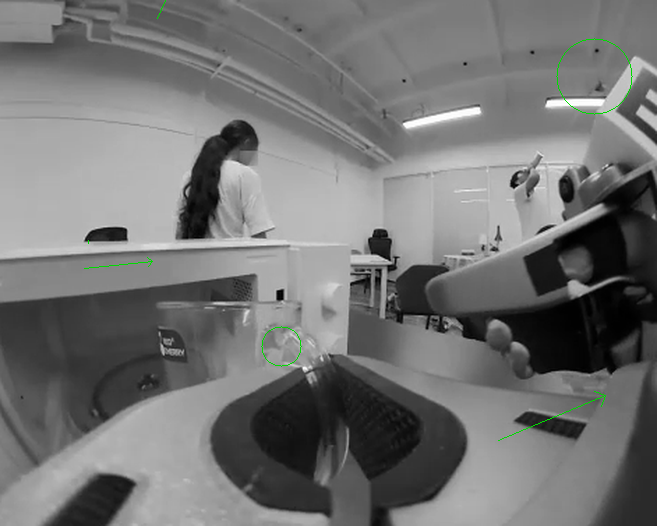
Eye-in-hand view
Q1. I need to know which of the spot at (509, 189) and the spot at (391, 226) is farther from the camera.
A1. spot at (391, 226)

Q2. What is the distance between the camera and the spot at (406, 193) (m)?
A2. 4.12

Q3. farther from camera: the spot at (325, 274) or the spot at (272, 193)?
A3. spot at (272, 193)

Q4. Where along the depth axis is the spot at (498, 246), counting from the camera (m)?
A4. 3.10

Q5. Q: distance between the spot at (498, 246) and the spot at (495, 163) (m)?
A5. 1.49

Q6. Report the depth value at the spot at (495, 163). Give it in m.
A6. 2.96

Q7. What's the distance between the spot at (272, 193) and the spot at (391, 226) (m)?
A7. 2.74

